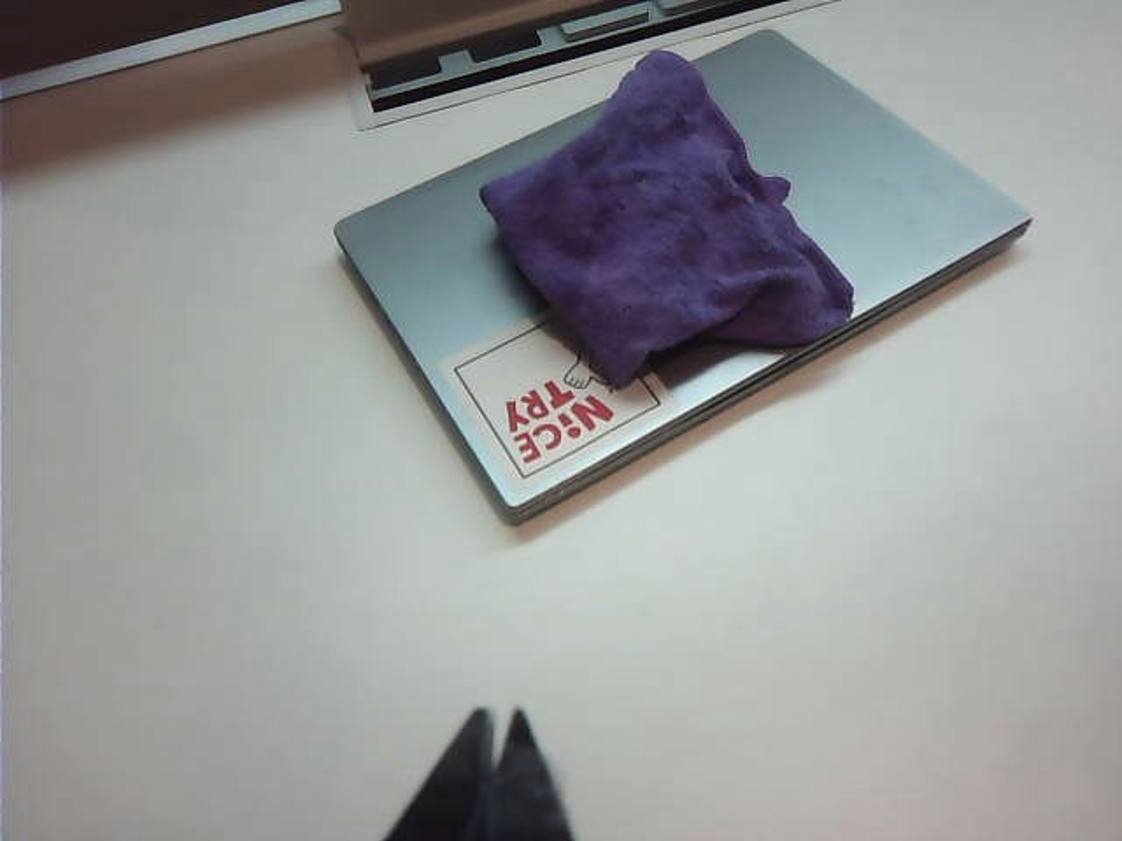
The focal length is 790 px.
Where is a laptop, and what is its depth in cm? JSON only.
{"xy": [894, 176], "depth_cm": 45.8}
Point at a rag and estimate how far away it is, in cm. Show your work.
Location: (665, 223)
Edges: (578, 136), (746, 345)
Size in the image = sqrt((746 - 578)**2 + (345 - 136)**2) = 268 px
Actual size ~ 13.4 cm
Depth = focal length * actual size / size in the image = 790 * 13.4 / 268 = 39.5 cm
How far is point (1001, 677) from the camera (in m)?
0.322
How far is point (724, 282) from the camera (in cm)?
38.6
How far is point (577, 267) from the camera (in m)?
0.389
